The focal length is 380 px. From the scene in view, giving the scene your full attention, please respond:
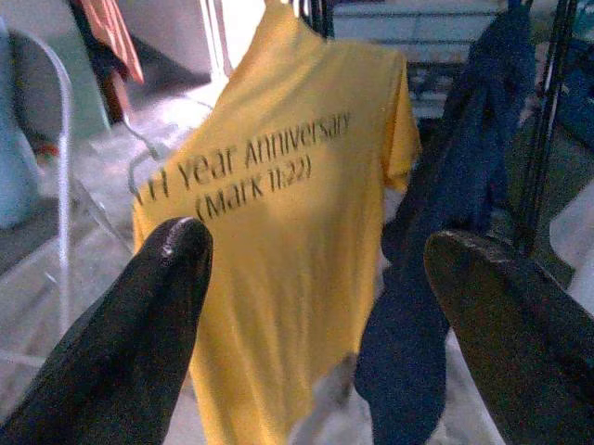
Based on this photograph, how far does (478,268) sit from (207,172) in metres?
0.316

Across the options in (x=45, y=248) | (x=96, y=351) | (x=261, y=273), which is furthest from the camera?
(x=45, y=248)

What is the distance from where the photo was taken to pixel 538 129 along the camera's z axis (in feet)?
2.617

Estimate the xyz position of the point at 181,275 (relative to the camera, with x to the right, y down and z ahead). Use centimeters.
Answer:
(-2.4, 1.1, 7.7)

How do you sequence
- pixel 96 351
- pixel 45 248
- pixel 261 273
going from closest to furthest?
pixel 96 351 → pixel 261 273 → pixel 45 248

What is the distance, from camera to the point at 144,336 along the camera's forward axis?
0.203 ft

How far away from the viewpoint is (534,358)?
6.4cm

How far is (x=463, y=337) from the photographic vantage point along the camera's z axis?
0.087 metres

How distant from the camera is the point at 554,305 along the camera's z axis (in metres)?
0.066

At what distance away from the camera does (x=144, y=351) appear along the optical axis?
62 mm

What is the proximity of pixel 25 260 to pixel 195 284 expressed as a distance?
76.2cm

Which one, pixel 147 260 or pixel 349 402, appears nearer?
pixel 147 260

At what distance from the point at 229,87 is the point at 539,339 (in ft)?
1.120

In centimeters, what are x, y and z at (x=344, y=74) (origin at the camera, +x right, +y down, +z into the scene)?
(5.0, -16.5, 42.4)

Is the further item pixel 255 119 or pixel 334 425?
pixel 334 425

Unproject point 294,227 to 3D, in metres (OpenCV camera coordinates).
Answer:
(-0.007, 0.008, 0.457)

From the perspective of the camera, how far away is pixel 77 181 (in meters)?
0.745

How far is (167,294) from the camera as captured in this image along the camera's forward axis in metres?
0.070

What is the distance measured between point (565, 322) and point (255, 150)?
34.8 centimetres

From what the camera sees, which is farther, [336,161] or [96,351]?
[336,161]

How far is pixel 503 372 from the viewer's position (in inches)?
2.88

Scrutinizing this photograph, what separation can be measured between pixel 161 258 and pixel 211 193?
1.000 feet

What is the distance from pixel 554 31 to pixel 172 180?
786 mm
